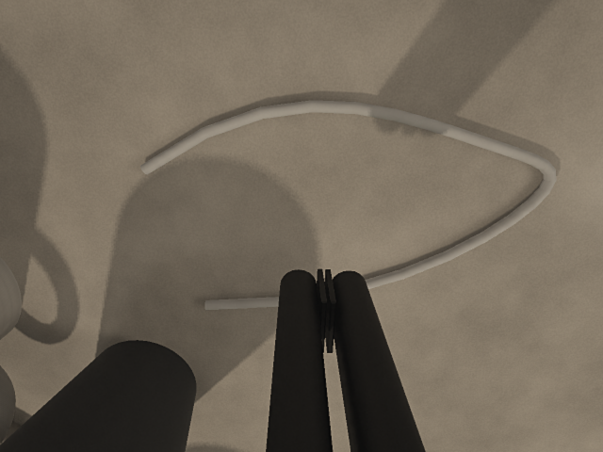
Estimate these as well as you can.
Is pixel 489,422 nearer the camera than pixel 446,198, or is it the reverse? Format: JSON Answer: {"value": "pixel 446,198"}
Please tell me the depth of pixel 519,175 as seen from the camera. (in m) Format: JSON Answer: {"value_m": 0.160}
Find the distance between pixel 181,92 and the camera. (in m) Format: JSON Answer: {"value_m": 0.150}
What distance is pixel 350,153 from the camera at? (in m) Format: JSON Answer: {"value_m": 0.158}
